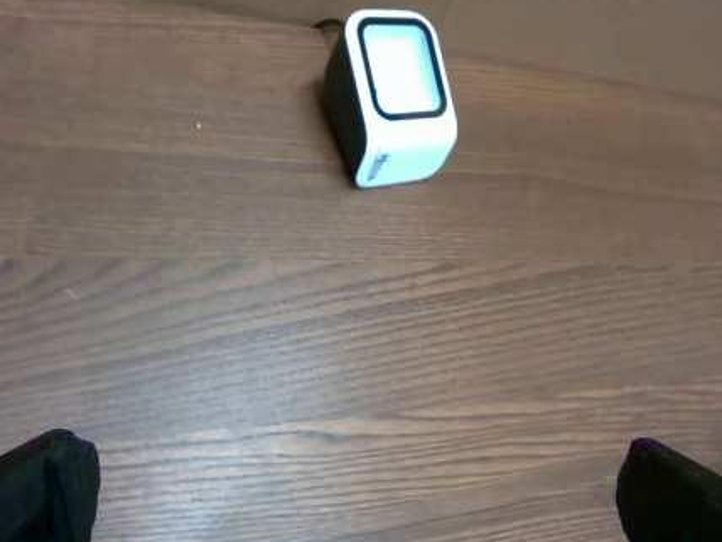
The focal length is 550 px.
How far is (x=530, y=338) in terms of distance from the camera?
1.540 ft

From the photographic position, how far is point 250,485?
0.34 m

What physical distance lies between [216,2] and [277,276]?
277 mm

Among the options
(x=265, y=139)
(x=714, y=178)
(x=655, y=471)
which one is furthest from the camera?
(x=714, y=178)

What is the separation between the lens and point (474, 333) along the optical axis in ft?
1.48

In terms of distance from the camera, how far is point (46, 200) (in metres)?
0.37

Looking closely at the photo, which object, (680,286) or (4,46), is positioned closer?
(4,46)

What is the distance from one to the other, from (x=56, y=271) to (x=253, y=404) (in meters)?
0.15

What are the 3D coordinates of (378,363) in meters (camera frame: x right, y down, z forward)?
(0.013, 0.069, 0.407)

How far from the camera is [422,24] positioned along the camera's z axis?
1.486 feet

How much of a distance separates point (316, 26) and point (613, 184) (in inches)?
14.15

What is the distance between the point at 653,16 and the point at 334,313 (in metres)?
0.50

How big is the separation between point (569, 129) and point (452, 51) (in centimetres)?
15.8

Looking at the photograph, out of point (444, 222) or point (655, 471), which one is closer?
point (655, 471)

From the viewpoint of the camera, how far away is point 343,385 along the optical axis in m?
0.39

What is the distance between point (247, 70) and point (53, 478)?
0.45 metres

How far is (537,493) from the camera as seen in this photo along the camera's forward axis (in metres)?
0.41

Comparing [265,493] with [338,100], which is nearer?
[265,493]

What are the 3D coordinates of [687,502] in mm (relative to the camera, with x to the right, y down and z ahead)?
(46, 33, 78)

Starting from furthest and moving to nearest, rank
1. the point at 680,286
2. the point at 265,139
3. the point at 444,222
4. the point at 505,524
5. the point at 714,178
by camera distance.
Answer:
the point at 714,178 > the point at 680,286 > the point at 444,222 > the point at 265,139 > the point at 505,524

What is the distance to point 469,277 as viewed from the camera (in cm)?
47.4

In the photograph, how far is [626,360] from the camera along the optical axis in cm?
50.0

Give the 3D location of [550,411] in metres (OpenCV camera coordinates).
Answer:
(0.153, 0.113, 0.446)
